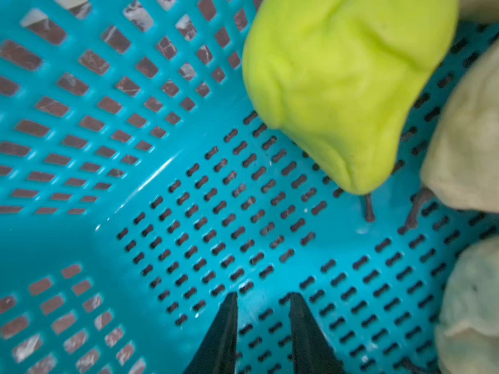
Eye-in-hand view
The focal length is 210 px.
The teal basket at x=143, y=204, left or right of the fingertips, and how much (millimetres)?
left 75mm

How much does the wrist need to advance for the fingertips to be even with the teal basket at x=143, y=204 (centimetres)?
roughly 4.9cm

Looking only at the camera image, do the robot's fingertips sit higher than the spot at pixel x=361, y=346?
yes

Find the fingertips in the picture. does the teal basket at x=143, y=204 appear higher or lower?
higher

